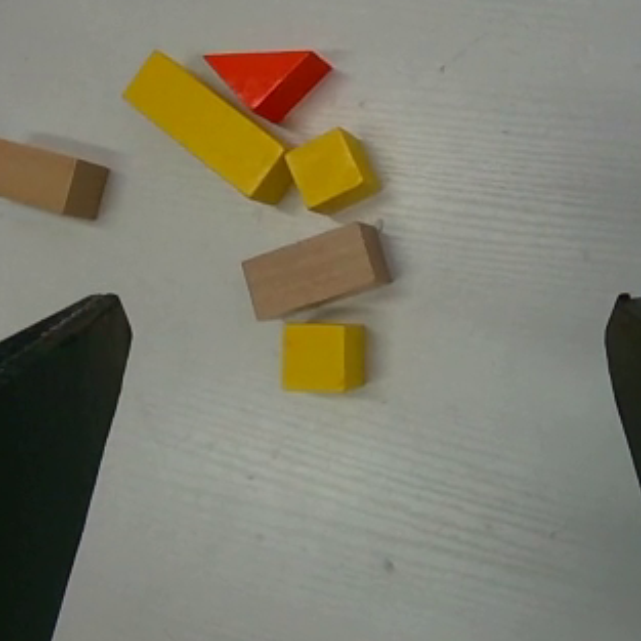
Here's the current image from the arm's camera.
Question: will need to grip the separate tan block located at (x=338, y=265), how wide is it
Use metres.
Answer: 0.024m.

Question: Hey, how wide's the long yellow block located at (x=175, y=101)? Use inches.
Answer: 1.0in.

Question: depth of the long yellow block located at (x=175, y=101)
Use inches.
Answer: 12.9in.

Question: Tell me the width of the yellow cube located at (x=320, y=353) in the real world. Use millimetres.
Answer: 30mm.

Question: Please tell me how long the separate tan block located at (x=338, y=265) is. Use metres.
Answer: 0.052m.

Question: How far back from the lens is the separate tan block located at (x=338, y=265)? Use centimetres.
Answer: 30.0cm.

